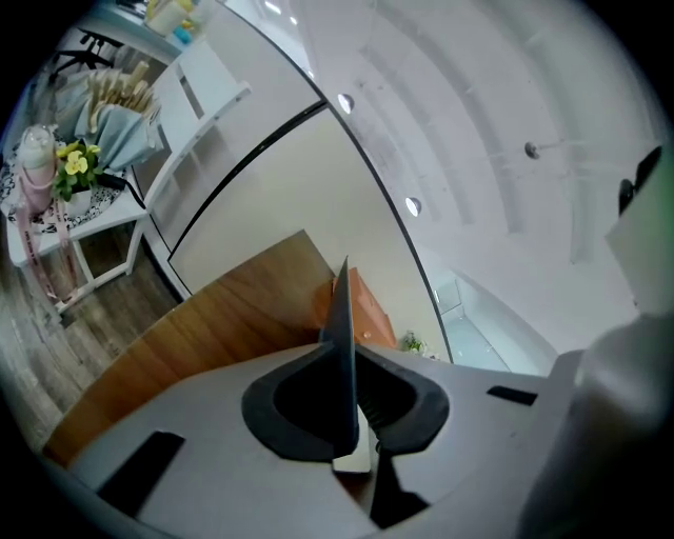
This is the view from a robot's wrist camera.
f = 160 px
1. Is the spot at (x=320, y=128) in front of the spot at (x=466, y=260), as seen from the camera?
a: No b: Yes
b
2. Say whether the spot at (x=268, y=331) sits closer to the lens than the spot at (x=309, y=277) does.
a: No b: Yes
b
3. Of the spot at (x=296, y=197) and the spot at (x=398, y=317), which is a longer way from the camera?
a: the spot at (x=398, y=317) b: the spot at (x=296, y=197)
a
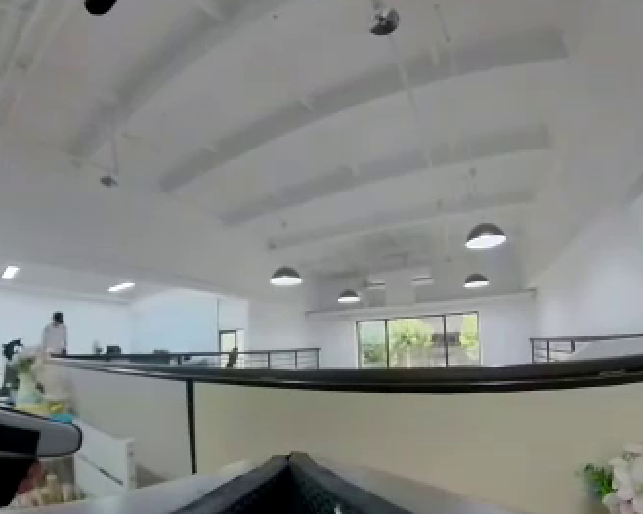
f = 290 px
4. Is the spot at (x=354, y=217) in front of the spot at (x=26, y=389), as seen from the camera?
a: No b: Yes
a
5. Say whether the spot at (x=421, y=55) sits closer to the lens than the spot at (x=468, y=491) does.
a: Yes b: No
b
6. Of the spot at (x=180, y=86) and the spot at (x=378, y=264), which is a longer way from the camera?
a: the spot at (x=378, y=264) b: the spot at (x=180, y=86)
a
